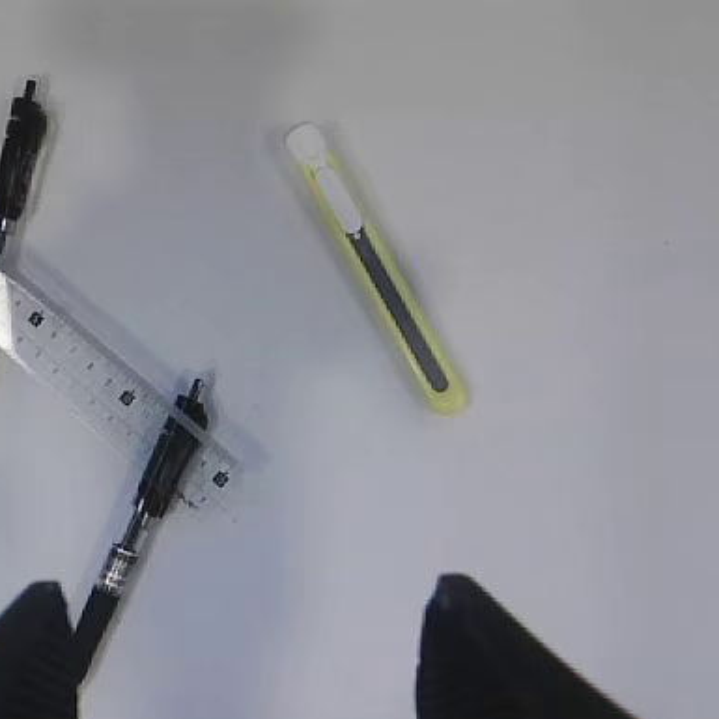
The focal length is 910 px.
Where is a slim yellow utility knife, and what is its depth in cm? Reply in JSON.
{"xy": [376, 266], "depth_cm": 35.9}
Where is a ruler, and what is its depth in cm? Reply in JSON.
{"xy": [27, 318], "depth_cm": 37.2}
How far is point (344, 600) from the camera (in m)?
0.363
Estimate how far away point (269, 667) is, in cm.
36.5
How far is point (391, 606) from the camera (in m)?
0.361
